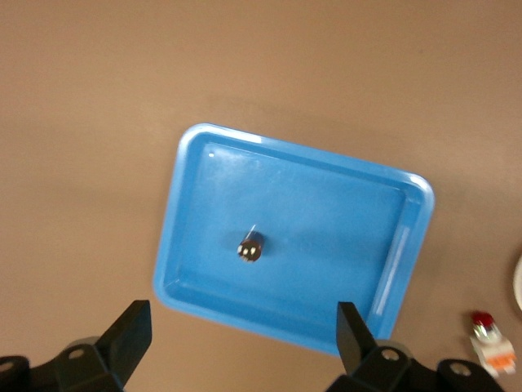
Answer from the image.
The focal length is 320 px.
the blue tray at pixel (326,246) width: 33.2 cm.
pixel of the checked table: No checked table visible.
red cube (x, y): Not found.
